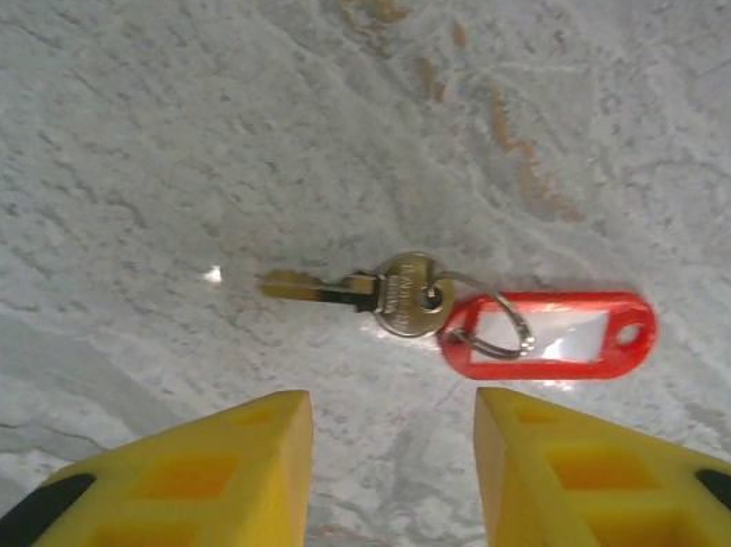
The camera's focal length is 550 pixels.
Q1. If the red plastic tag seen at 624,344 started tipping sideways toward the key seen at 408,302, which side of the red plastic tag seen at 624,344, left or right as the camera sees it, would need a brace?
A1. left

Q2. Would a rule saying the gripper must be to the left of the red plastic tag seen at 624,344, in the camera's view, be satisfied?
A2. yes

